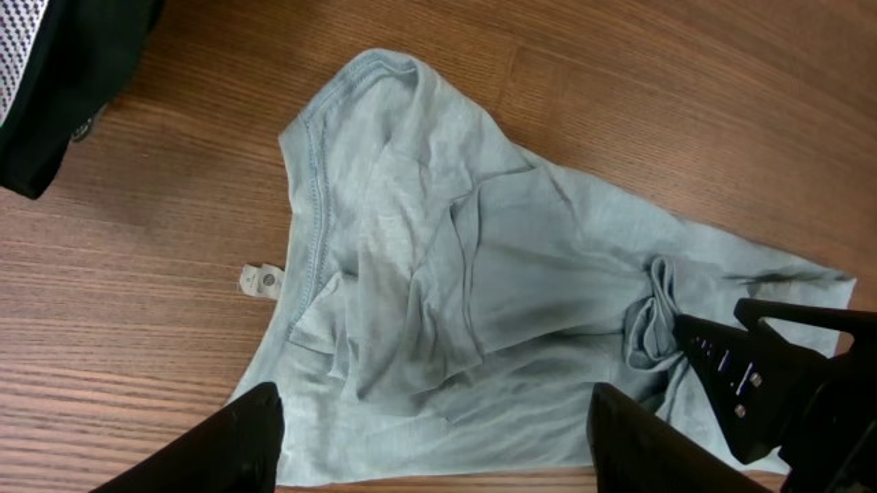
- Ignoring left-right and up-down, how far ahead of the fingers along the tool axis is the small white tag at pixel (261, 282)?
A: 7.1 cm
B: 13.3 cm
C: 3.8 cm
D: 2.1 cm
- B
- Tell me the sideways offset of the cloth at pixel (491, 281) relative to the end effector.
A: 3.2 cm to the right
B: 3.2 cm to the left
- A
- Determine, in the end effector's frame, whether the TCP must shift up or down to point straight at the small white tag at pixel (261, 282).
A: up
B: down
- B
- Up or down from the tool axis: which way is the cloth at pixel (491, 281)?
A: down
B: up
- A
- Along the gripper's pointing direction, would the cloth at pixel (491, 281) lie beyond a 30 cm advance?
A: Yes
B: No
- B
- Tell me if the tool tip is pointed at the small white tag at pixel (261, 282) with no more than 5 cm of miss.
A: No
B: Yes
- A
